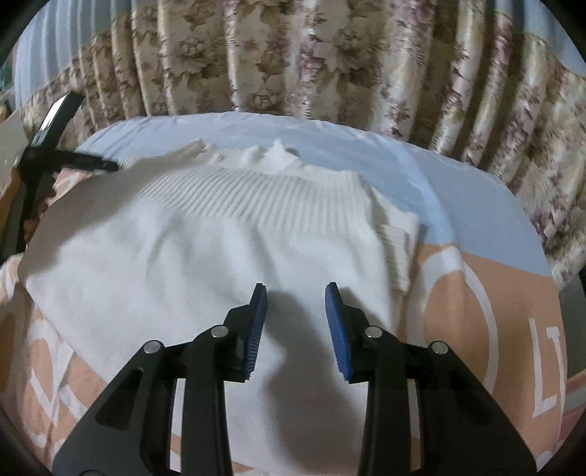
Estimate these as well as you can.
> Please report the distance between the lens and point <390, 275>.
roughly 13.9 centimeters
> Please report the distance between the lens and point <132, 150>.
roughly 31.5 centimeters
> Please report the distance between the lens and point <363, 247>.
roughly 15.5 centimeters
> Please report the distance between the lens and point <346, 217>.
roughly 18.0 centimeters
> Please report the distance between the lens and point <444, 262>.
roughly 16.8 centimeters
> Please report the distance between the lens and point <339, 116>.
roughly 53.1 centimeters
